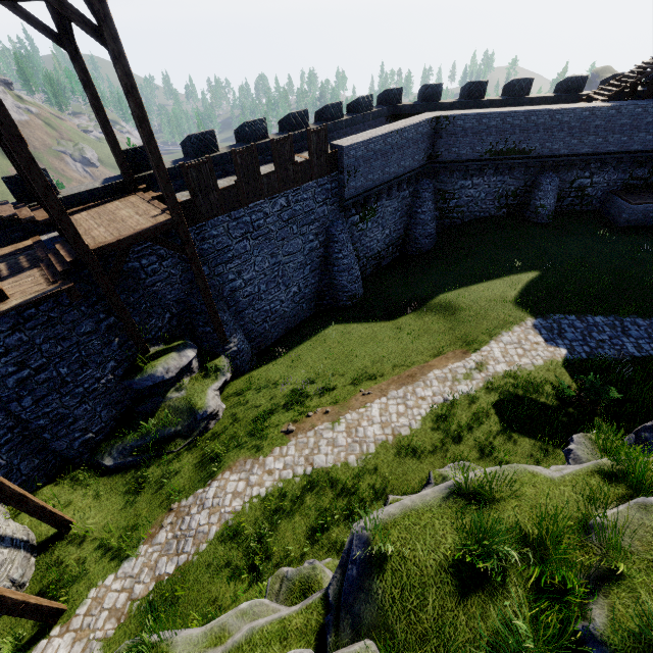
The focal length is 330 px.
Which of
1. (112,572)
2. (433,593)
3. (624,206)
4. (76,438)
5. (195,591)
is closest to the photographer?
(433,593)

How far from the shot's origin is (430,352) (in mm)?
15672

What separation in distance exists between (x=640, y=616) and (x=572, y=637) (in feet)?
2.76

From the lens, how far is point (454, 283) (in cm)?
1973

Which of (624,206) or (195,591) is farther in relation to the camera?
(624,206)

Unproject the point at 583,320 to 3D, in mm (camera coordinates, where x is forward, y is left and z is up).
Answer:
(15281, -12010, 263)

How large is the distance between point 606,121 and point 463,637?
27.2 metres

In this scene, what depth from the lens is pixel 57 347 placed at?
405 inches

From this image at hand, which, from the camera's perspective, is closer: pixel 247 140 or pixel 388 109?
pixel 247 140

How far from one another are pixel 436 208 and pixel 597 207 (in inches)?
460

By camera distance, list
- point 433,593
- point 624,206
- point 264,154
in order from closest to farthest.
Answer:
point 433,593 < point 264,154 < point 624,206

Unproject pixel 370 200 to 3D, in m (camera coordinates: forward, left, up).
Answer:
(19.48, -2.65, 7.52)

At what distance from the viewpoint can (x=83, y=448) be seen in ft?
37.9

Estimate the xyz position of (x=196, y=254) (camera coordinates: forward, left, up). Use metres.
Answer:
(12.08, 4.81, 2.66)

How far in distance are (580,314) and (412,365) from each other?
8547 millimetres

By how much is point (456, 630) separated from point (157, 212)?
13.4 meters

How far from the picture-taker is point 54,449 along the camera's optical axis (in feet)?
36.7

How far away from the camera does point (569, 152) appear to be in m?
20.9

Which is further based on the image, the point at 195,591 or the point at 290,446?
the point at 290,446

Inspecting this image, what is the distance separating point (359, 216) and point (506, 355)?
11247 millimetres

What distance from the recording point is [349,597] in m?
5.23

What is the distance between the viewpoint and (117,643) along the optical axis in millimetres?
8109

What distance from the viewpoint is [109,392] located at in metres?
11.7
